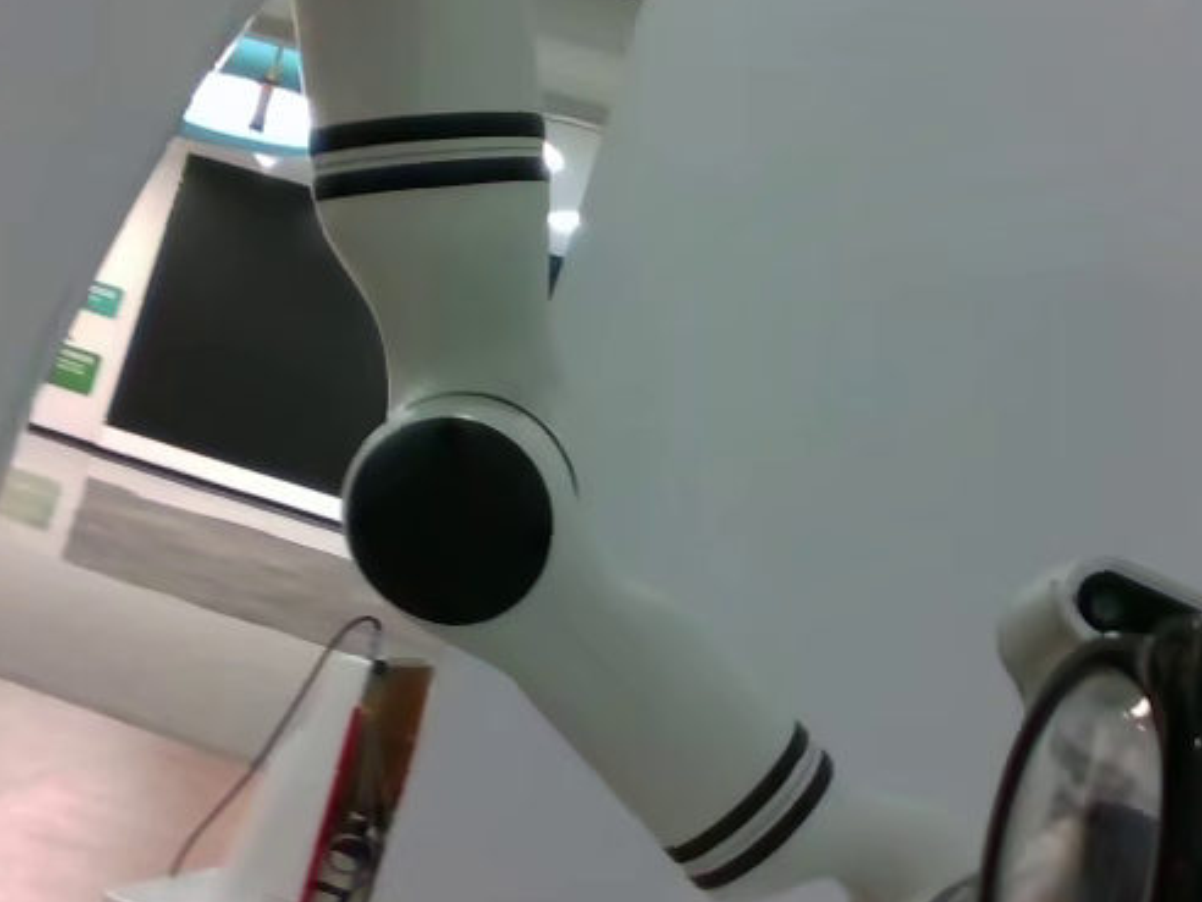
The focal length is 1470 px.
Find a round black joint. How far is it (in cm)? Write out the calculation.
Position in the image: (448, 517)
Opposite edges: (377, 449), (524, 595)
Apparent size = sqrt((524 - 377)**2 + (595 - 449)**2) = 207 px
Physical size ~ 5.2 cm
Depth = focal length * physical size / apparent size = 1470 * 5.2 / 207 = 36.9 cm
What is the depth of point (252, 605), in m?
3.250
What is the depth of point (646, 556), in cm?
69.6
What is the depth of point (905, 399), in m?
0.695
